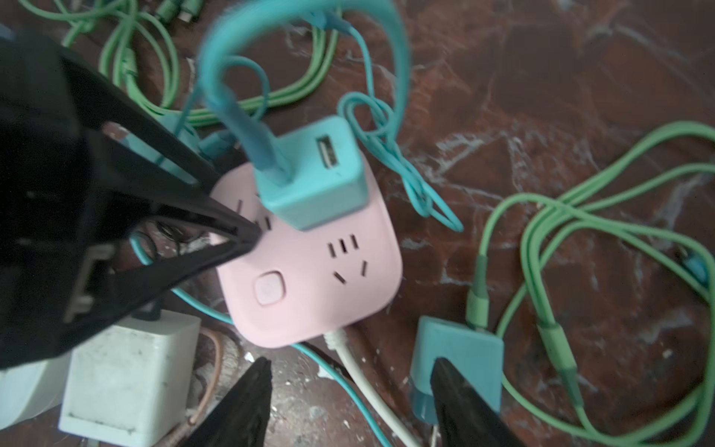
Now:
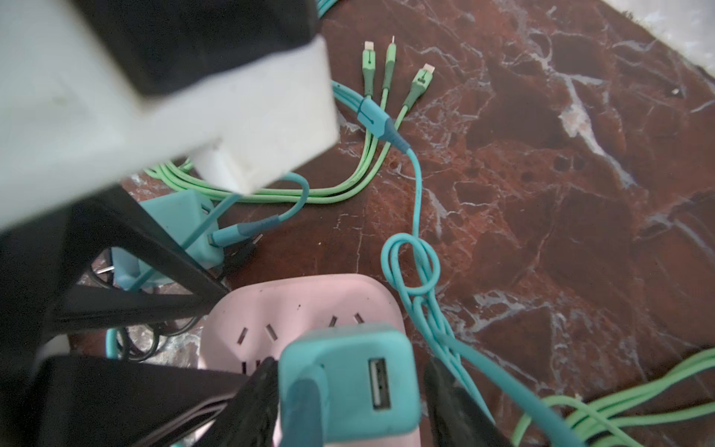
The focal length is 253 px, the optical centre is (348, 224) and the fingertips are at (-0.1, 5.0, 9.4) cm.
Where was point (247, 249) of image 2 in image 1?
[232, 154]
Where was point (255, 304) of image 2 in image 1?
[244, 179]
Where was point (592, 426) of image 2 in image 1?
[557, 216]
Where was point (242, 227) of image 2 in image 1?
[221, 133]
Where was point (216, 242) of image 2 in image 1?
[205, 152]
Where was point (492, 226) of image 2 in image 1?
[442, 81]
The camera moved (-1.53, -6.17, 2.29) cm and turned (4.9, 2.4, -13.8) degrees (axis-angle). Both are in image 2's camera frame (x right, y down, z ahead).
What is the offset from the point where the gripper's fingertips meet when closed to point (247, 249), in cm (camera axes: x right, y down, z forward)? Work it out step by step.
Match in image 1: (232, 154)
Lens distortion: small
Without the rotation = (232, 154) rotated by (-4.9, -2.4, 13.8) degrees = (240, 149)
Disparity in y = 149 − 249 = -100 px
Pixels from centre = 149 − 224 = -75 px
Depth = (focal length × move down − pixels from centre × move ahead) ÷ disparity = (253 × (-6.17) − (-75) × 2.29) ÷ (-100) = (-1561.01 − (-171.75)) ÷ (-100) = -1389.26 ÷ (-100) = 13.9 cm
Right of the camera = (x − centre x) × depth ÷ focal length = (247 − 348) × 13.9 ÷ 253 = -5.5 cm
Down from the camera = (y − centre y) × depth ÷ focal length = (249 − 224) × 13.9 ÷ 253 = 1.4 cm
From the fingertips = (right, down, depth) − fingertips = (-5.5, 1.4, 13.9) − (-0.1, 5.0, 9.4) = (-5.4, -3.6, 4.5) cm
Would the fingertips close on that exact spot? no
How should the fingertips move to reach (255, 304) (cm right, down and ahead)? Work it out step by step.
Match in image 1: (244, 179)
Lens distortion: small
Without the rotation = (244, 179) rotated by (-4.9, -2.4, 13.8) degrees = (245, 176)
Disparity in y = 176 − 304 = -128 px
Pixels from centre = 176 − 224 = -48 px
Depth = (focal length × move down − pixels from centre × move ahead) ÷ disparity = (253 × (-6.17) − (-48) × 2.29) ÷ (-128) = (-1561.01 − (-109.92)) ÷ (-128) = -1451.09 ÷ (-128) = 11.3 cm
Right of the camera ≈ -4.1 cm
Down from the camera ≈ 3.3 cm
From the fingertips = (right, down, depth) − fingertips = (-4.1, 3.3, 11.3) − (-0.1, 5.0, 9.4) = (-4.0, -1.7, 1.9) cm
Would the fingertips close on that exact spot? no
